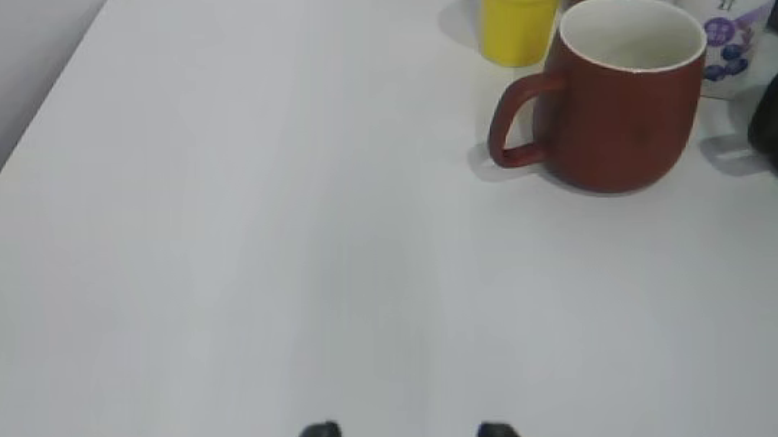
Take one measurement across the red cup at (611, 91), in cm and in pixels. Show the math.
Actual span ≈ 8.5 cm
Edges: (543, 73), (695, 114)
Span in pixels = √((695 - 543)² + (114 - 73)²) = 157 px
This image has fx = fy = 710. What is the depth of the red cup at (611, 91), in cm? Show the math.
Distance = focal length · actual span / span in pixels = 710 · 8.5 / 157 = 38.4 cm
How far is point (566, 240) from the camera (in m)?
0.395
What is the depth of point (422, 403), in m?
0.328
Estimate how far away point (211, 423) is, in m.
0.324
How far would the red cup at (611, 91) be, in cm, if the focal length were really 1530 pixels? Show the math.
Distance = focal length · actual span / span in pixels = 1530 · 8.5 / 157 = 82.8 cm
